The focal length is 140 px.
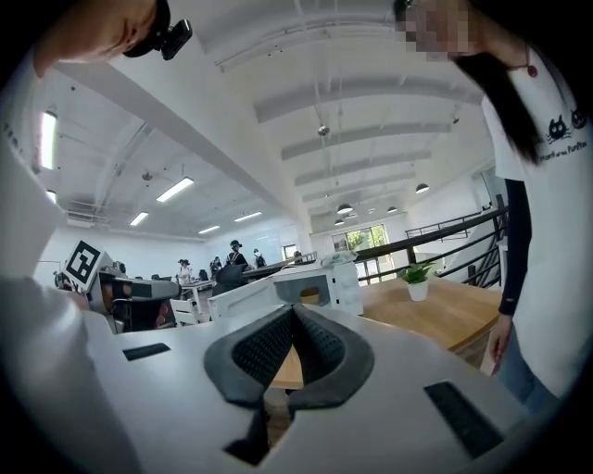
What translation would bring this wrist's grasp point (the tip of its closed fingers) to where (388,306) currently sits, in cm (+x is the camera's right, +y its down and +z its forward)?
(45.9, 29.6, 45.1)

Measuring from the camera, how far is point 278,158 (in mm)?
3411

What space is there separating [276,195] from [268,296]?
2241 mm

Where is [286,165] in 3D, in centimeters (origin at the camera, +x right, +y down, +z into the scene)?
(-23.9, -204.6, 385.8)

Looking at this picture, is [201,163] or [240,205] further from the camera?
[240,205]

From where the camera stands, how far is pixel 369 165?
415.3cm

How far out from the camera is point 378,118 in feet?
7.990

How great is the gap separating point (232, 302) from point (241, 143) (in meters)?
1.873

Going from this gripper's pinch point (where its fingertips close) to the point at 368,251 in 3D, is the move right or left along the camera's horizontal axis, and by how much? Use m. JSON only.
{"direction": "right", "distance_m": 0.585}

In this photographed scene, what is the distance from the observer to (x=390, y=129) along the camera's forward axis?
109.58 inches

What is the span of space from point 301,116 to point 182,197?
4.432 meters

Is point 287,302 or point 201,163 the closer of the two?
point 287,302

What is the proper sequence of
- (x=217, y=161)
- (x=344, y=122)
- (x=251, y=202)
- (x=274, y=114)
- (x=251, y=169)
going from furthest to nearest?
1. (x=251, y=202)
2. (x=344, y=122)
3. (x=274, y=114)
4. (x=251, y=169)
5. (x=217, y=161)

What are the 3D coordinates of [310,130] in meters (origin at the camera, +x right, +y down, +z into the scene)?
(0.367, -2.387, 2.773)

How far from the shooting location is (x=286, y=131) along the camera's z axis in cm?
270.8

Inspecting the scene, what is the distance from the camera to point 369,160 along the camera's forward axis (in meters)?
4.118

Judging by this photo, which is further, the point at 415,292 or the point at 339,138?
the point at 339,138

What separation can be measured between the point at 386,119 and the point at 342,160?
1766 mm

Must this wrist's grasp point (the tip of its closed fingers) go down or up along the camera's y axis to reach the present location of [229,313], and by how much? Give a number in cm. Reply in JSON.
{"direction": "down", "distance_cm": 22.0}

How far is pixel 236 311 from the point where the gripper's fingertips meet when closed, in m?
0.466

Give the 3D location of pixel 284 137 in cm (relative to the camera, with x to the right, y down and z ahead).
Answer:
(-23.2, -227.0, 287.3)

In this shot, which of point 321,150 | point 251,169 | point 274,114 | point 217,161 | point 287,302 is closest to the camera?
point 287,302

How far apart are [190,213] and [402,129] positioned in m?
7.993

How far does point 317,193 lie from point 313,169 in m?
1.476

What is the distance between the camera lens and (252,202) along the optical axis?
543.8 centimetres

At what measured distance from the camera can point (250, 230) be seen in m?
5.959

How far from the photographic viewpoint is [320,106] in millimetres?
2055
